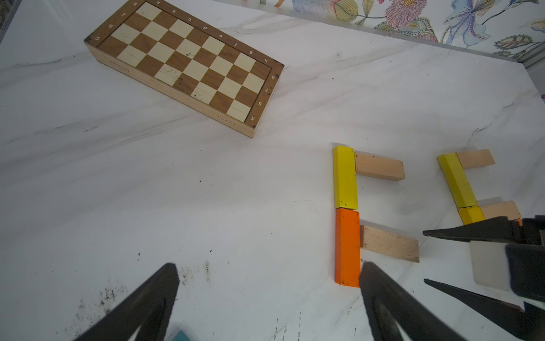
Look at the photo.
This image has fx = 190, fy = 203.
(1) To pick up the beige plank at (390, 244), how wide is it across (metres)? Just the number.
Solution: 0.031
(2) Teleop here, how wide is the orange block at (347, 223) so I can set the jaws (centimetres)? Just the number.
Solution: 3.2
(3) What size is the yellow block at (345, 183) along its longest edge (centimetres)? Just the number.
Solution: 8.8
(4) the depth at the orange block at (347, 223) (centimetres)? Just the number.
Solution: 25.9
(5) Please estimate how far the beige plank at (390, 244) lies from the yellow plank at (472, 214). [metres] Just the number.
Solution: 0.172
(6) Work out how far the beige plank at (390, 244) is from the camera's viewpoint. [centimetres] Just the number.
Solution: 26.4
